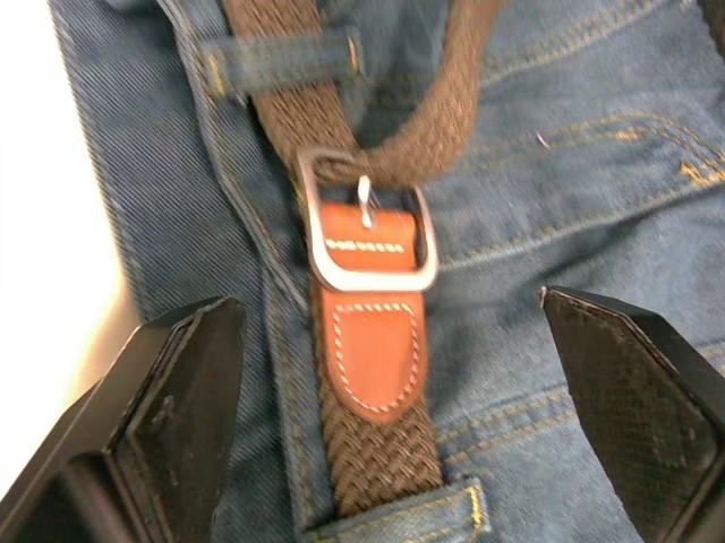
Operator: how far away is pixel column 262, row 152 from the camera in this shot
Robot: about 4.8 in
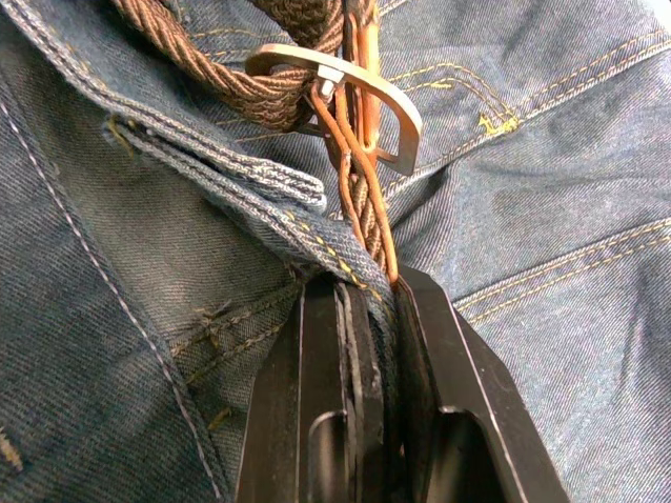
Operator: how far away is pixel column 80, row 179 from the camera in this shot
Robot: about 4.0 in
